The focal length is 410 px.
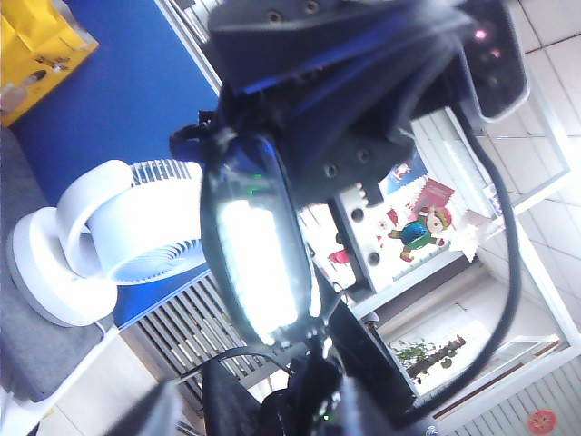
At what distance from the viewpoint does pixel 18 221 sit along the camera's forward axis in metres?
0.654

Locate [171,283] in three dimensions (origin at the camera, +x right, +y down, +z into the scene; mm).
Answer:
(-266, 135, 863)

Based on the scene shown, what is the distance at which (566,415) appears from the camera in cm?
195.6

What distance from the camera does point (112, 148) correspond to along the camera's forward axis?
74.9 centimetres

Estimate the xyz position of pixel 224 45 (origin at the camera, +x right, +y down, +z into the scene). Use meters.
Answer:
(-0.024, -0.056, 0.134)

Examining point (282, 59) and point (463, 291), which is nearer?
point (282, 59)

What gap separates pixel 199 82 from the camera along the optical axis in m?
0.742

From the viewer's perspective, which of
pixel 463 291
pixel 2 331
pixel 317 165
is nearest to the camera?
pixel 317 165

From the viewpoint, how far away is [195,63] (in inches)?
28.95

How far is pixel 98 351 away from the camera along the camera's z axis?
2.371ft

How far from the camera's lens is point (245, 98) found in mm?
151

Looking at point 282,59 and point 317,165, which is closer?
point 282,59

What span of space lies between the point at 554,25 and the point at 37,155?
9.217 ft

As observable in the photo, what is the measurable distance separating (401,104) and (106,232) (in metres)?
0.559

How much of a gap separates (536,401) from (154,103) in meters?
2.131

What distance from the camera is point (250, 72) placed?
13.4 centimetres

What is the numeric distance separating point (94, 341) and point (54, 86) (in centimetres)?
45.4
